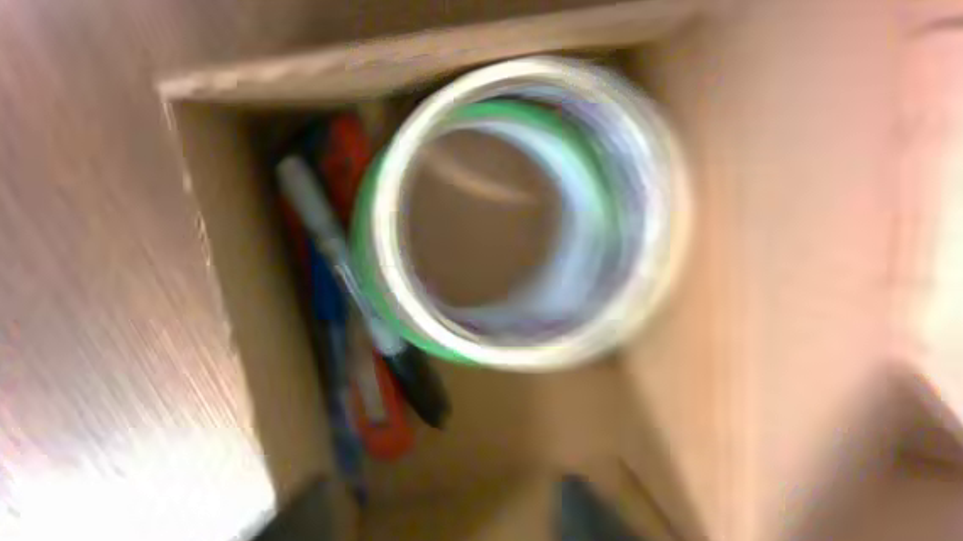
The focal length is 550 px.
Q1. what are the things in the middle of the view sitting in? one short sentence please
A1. they're in an open brown box that looks like cardboard.

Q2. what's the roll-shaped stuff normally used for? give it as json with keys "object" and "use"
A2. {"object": "rolls of tape", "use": "sticking or sealing things together"}

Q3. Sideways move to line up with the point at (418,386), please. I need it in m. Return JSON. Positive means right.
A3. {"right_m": -0.014}

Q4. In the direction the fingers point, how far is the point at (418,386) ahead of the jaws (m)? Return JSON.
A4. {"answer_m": 0.140}

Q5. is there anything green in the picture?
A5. yes, there's a green ring

